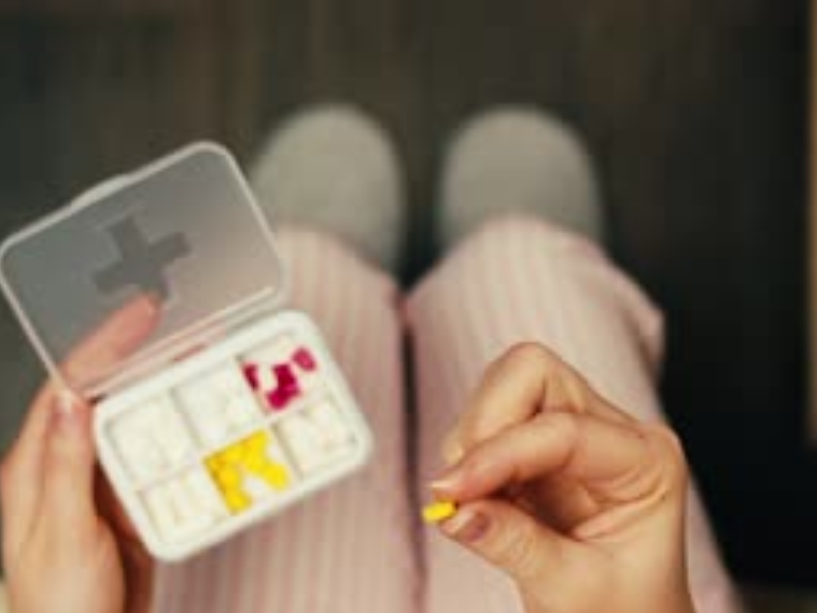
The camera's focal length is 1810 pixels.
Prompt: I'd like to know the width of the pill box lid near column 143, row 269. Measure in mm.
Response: I'd estimate 81 mm.

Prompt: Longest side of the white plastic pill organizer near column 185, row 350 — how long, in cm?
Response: 11.7 cm end to end.

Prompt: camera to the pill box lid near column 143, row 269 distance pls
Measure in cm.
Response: 56.3 cm or so.

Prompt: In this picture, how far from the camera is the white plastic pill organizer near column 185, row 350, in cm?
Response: Close to 57.9 cm.

